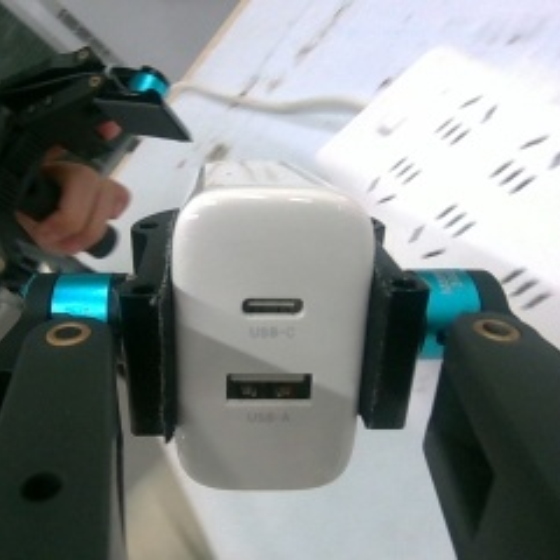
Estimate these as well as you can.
> I'm curious how wide the white USB charger seen at (274, 339) is.
1.3 inches
> i need the depth for the white USB charger seen at (274, 339)
3.6 inches
